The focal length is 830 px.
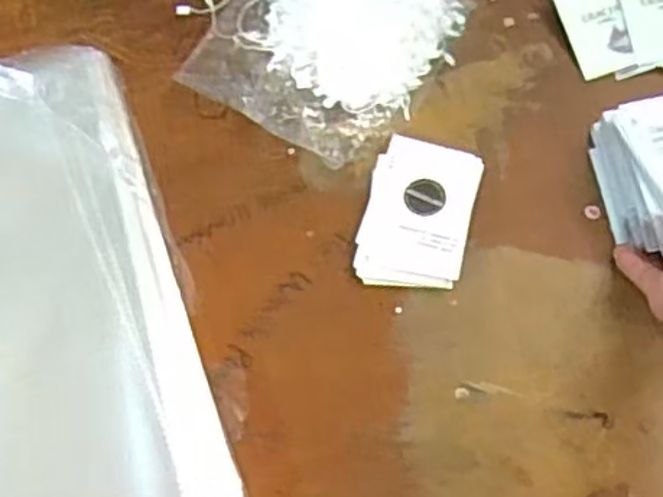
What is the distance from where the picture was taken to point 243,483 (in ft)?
1.725

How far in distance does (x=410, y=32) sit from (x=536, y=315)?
234 millimetres

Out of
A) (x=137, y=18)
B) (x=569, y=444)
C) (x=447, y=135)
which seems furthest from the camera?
(x=137, y=18)

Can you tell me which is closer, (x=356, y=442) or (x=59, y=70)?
(x=356, y=442)

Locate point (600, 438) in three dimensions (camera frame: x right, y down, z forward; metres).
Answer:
(0.170, 0.120, 0.520)

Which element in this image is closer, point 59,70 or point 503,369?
point 503,369

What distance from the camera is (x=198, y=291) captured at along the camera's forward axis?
1.901 feet

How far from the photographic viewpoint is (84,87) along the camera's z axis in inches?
24.06

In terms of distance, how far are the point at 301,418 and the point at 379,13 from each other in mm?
305

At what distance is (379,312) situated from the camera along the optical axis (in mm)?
568

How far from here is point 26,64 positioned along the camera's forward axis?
0.609 metres

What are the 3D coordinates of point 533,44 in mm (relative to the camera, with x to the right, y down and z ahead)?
(157, -159, 641)

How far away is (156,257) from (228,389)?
0.332ft

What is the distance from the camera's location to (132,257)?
0.561 meters

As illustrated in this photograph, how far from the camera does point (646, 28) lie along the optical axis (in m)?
0.621

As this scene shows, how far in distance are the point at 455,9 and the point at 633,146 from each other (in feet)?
0.622

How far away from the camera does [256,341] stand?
0.568 m

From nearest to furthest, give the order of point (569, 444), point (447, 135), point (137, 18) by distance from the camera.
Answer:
point (569, 444)
point (447, 135)
point (137, 18)

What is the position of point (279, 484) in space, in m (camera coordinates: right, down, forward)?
(-0.033, 0.149, 0.527)

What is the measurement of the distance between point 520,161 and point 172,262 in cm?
25.9

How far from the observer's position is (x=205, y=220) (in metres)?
0.602

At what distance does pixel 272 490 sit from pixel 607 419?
0.217 meters

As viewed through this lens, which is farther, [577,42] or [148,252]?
[577,42]
